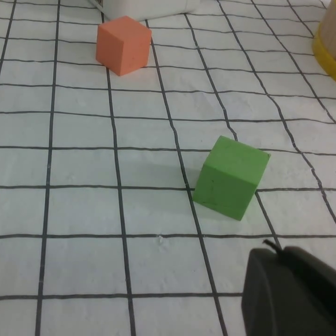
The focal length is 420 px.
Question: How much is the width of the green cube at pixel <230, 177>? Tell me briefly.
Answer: To grasp the green cube at pixel <230, 177>, the gripper must open about 35 millimeters.

